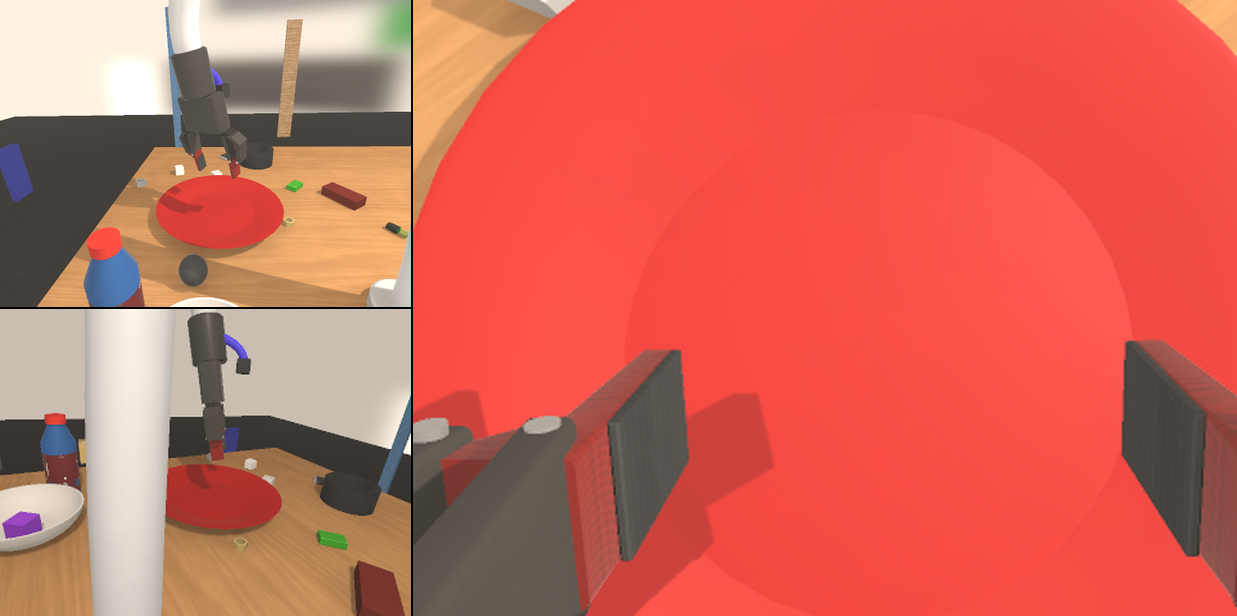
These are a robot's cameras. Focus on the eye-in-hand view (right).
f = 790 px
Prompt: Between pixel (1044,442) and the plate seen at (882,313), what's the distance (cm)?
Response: around 6.2 cm

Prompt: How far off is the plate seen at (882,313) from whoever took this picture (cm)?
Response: around 23.3 cm

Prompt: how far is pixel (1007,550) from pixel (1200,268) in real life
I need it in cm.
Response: around 10.1 cm

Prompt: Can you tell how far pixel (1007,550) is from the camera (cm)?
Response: around 23.7 cm

